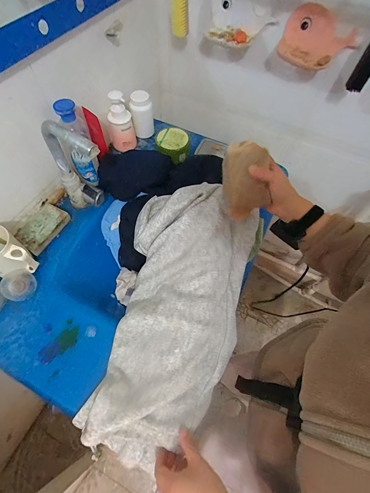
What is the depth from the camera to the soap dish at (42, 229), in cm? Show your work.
Edges: (60, 208), (24, 247)
Physical size across the view ≈ 12.8 cm
Size in pixels = √((60 − 24)² + (247 − 208)²) = 53 px
Focal length ≈ 250 px
Depth = focal length × physical size / size in pixels = 250 × 12.8 / 53 = 60.4 cm
